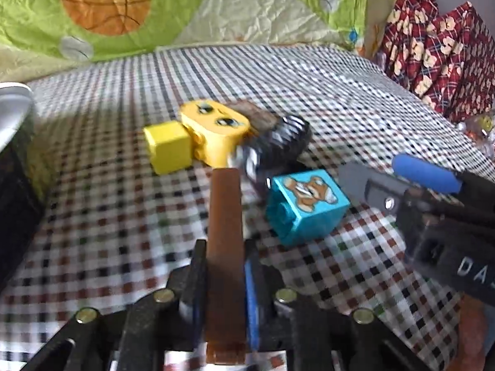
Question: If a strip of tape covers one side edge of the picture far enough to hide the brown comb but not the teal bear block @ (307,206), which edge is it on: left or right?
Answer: left

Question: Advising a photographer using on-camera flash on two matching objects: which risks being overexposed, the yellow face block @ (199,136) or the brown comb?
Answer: the brown comb

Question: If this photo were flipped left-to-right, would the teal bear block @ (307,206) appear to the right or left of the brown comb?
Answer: left

